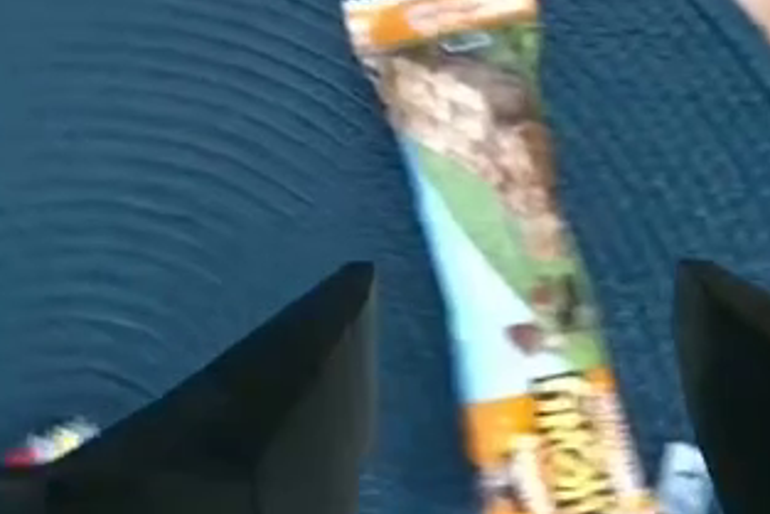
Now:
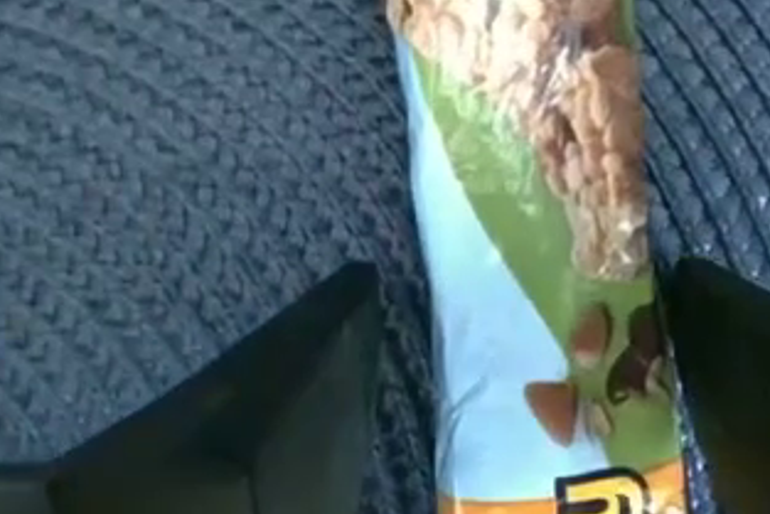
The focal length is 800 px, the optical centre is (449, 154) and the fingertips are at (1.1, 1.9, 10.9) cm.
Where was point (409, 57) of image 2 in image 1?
[407, 143]
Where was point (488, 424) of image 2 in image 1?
[482, 352]
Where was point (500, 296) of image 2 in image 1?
[488, 279]
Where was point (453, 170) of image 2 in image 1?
[449, 206]
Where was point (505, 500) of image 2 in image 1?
[498, 398]
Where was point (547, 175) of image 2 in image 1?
[499, 203]
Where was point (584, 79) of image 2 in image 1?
[515, 144]
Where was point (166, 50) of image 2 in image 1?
[262, 145]
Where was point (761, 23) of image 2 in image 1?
[642, 95]
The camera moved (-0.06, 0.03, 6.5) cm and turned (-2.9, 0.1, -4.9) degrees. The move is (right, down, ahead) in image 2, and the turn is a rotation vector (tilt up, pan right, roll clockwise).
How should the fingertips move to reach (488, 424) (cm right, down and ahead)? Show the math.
Match in image 1: (482, 352)
Lens distortion: small
Corrected for the turn = (482, 352) rotated by (2.9, -0.1, 4.9) degrees = (465, 312)
Shift in y = 312 - 424 = -112 px
Pixels from centre = 312 - 154 = 158 px
Depth = (focal length * move down - pixels from centre * move ahead) / shift = (800 * 0.03 - 158 * 6.5) / (-112) = (24 - 1027) / (-112) = -1003 / (-112) = 9.0 cm
Right of the camera = (x - centre x) * depth / focal length = (488 - 449) * 9.0 / 800 = 0.4 cm
Down from the camera = (y - centre y) * depth / focal length = (424 - 154) * 9.0 / 800 = 3.0 cm
From the fingertips = (right, down, depth) - fingertips = (0.4, 3.0, 9.0) - (1.1, 1.9, 10.9) = (-0.7, 1.1, -1.9) cm
Between the fingers? yes
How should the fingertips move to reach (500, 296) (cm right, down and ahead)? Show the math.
Match in image 1: (488, 279)
Lens distortion: small
Corrected for the turn = (488, 279) rotated by (2.9, -0.1, 4.9) degrees = (477, 241)
Shift in y = 241 - 296 = -55 px
Pixels from centre = 241 - 154 = 87 px
Depth = (focal length * move down - pixels from centre * move ahead) / shift = (800 * 0.03 - 87 * 6.5) / (-55) = (24 - 565.5) / (-55) = -541.5 / (-55) = 9.8 cm
Right of the camera = (x - centre x) * depth / focal length = (500 - 449) * 9.8 / 800 = 0.6 cm
Down from the camera = (y - centre y) * depth / focal length = (296 - 154) * 9.8 / 800 = 1.7 cm
From the fingertips = (right, down, depth) - fingertips = (0.6, 1.7, 9.8) - (1.1, 1.9, 10.9) = (-0.5, -0.2, -1.1) cm
Between the fingers? yes
